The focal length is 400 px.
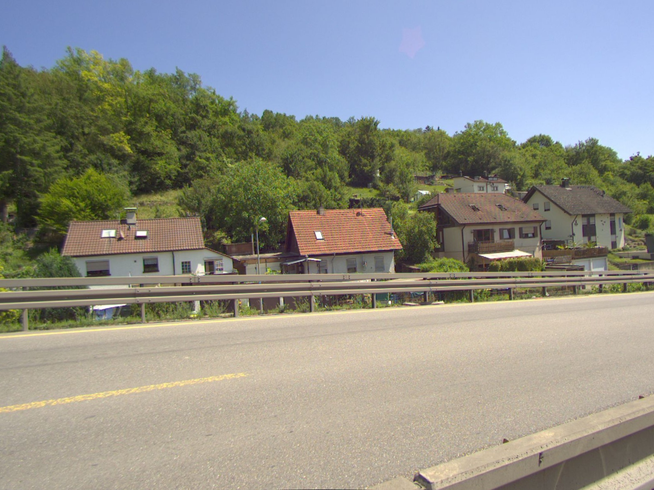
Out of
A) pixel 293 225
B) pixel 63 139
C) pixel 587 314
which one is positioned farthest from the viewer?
pixel 63 139

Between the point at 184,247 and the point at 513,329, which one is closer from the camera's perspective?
the point at 513,329

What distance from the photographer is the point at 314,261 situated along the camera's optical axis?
39.4m

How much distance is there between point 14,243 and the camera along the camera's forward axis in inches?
1593

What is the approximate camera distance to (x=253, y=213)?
47.2m

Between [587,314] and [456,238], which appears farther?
[456,238]

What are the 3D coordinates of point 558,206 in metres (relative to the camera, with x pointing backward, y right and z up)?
(-60.68, 34.84, 5.59)

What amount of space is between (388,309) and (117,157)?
65.5 metres

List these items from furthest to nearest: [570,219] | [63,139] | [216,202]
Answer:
[570,219], [63,139], [216,202]

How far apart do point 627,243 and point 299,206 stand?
5381cm

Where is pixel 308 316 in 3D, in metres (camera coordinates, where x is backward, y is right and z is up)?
(-8.92, -0.40, -1.53)

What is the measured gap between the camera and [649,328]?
783 centimetres

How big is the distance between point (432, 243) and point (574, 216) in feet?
103

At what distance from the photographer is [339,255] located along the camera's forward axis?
40175 mm

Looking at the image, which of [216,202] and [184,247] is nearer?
[184,247]

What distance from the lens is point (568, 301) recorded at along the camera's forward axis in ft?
38.9

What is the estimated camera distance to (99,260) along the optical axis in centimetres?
3345

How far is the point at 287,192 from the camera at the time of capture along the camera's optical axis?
48240 mm

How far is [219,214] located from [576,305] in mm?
43150

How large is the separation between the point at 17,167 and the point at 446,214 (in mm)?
48088

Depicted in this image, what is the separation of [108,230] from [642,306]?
36.9m

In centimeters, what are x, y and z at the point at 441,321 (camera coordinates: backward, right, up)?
(-831, 236, -153)

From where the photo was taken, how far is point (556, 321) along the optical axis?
8557 mm
